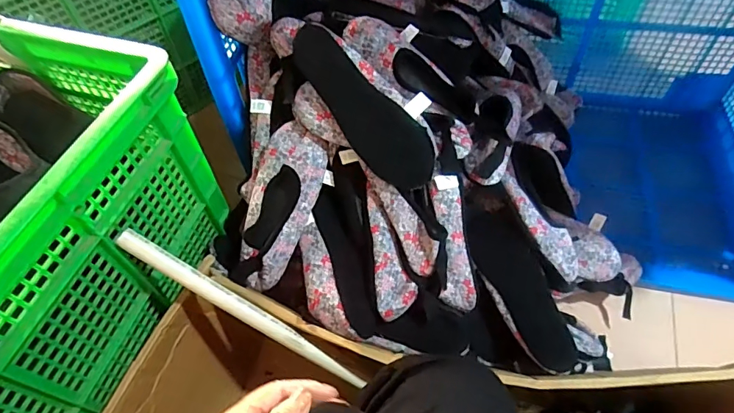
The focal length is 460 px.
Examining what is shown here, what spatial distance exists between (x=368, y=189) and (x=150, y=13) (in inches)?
29.08

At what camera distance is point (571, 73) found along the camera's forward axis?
117.9cm

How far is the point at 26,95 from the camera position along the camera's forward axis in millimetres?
705

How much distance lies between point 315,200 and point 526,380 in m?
0.374

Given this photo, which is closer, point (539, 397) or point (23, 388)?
point (23, 388)

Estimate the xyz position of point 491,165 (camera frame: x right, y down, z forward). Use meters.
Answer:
(0.190, -0.062, 0.704)

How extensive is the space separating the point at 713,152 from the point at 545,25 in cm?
54.4

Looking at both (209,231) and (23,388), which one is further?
(209,231)

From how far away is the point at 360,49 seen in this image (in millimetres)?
684

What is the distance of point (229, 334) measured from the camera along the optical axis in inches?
29.66

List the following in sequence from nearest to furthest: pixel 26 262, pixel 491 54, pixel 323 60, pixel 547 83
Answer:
1. pixel 26 262
2. pixel 323 60
3. pixel 491 54
4. pixel 547 83

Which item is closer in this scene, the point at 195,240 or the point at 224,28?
the point at 224,28

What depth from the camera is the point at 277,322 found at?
61.3 cm

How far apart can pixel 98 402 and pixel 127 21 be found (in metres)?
0.821

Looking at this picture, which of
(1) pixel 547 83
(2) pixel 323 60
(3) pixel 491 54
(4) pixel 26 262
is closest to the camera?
(4) pixel 26 262

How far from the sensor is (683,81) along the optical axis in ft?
3.730

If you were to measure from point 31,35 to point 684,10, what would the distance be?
1246mm

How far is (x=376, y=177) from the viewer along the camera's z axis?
0.667m

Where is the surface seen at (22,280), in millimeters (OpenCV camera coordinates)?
(-340, 73, 457)

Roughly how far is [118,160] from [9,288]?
170mm

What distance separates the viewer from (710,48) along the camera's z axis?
3.498 feet

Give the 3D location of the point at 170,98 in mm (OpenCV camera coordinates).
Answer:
(-251, -139, 594)

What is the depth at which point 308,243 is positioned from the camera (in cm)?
67.8
